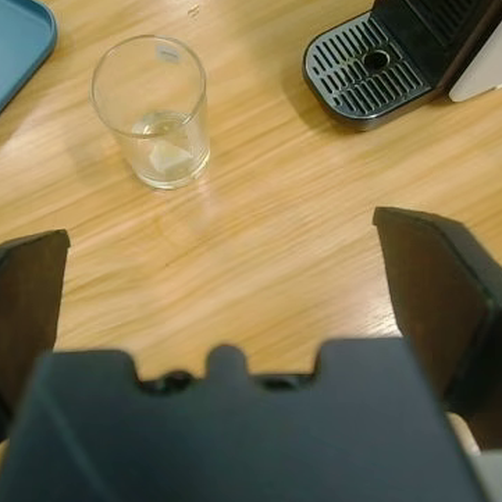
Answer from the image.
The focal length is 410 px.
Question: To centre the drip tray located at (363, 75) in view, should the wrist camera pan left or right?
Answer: right

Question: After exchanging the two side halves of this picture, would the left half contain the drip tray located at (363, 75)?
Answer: yes

